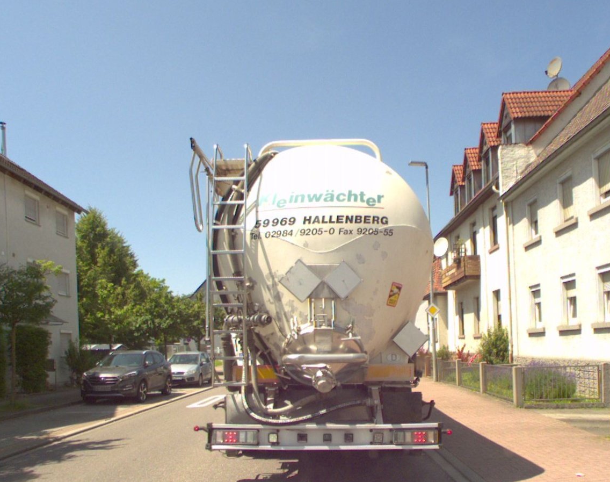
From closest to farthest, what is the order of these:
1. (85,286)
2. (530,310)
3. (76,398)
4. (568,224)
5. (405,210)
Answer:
(405,210) < (568,224) < (76,398) < (530,310) < (85,286)

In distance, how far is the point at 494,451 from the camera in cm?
679

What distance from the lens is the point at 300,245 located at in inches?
212

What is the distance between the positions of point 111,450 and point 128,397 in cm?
794

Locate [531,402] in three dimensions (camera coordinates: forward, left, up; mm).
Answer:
(11238, -5164, -3589)

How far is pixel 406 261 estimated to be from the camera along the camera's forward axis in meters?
5.65

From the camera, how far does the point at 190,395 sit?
62.1ft

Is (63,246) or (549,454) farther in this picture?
(63,246)

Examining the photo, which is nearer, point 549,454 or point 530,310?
point 549,454

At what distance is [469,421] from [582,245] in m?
7.36

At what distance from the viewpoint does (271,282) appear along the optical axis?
5462 mm

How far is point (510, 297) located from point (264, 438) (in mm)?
16614

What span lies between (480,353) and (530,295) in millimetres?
3325

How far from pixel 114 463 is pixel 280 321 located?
3749 millimetres

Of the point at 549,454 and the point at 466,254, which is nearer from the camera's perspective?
the point at 549,454

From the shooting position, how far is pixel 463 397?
1282 cm

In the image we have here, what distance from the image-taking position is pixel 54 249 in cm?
2378

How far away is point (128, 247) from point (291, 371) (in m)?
47.6

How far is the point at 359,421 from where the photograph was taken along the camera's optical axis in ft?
16.6

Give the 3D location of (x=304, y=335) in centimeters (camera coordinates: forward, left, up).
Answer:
(521, 1, -94)

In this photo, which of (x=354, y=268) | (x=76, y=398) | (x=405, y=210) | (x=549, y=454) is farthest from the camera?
(x=76, y=398)

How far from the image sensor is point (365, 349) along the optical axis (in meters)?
5.46

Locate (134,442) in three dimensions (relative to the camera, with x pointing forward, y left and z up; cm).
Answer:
(872, 301, -347)
